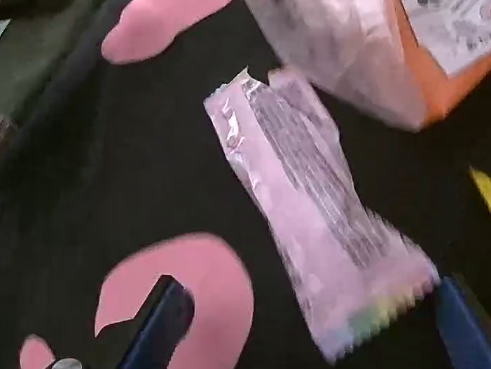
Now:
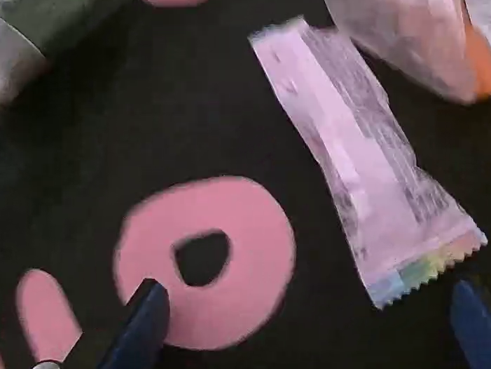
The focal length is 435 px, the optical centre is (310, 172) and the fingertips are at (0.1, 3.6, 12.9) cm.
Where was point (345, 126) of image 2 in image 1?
[282, 179]
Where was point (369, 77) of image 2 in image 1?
[312, 118]
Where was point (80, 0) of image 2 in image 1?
[39, 67]
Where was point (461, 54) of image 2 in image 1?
[403, 78]
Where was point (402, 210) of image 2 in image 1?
[346, 259]
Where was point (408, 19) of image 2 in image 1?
[345, 51]
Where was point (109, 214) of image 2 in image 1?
[89, 280]
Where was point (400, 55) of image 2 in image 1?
[346, 87]
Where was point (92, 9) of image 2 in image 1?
[51, 74]
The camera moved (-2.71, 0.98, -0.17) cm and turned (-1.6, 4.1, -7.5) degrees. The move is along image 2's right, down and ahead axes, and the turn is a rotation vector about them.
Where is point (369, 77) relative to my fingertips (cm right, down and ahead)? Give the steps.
Same point in image 1: (312, 118)
Lens distortion: small
With the camera's turn undone = (312, 118) rotated by (1.6, -4.1, 7.5) degrees = (289, 104)
Disparity in x = 289 - 369 = -80 px
Pixels from centre = 289 - 310 = -21 px
Depth = (focal length * move right - pixels from centre * move ahead) / disparity = (435 * (-2.71) - (-21) * (-0.17)) / (-80) = (-1178.85 - 3.57) / (-80) = -1182.42 / (-80) = 14.8 cm
Right of the camera = (x - centre x) * depth / focal length = (369 - 310) * 14.8 / 435 = 2.0 cm
Down from the camera = (y - centre y) * depth / focal length = (77 - 172) * 14.8 / 435 = -3.2 cm
Offset = (right, down, depth) - fingertips = (2.0, -3.2, 14.8) - (0.1, 3.6, 12.9) = (1.9, -6.8, 1.9) cm
Is that point where the fingertips would close? no
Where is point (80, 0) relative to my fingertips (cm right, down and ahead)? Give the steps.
Same point in image 1: (39, 67)
Lens distortion: too large to triangulate
Estimated depth: about 14.9 cm
Right of the camera: about -9.3 cm
Down from the camera: about -7.0 cm
Offset = (right, down, depth) - fingertips = (-9.3, -7.0, 14.9) - (0.1, 3.6, 12.9) = (-9.4, -10.6, 2.0) cm
Is that point where the fingertips would close? no
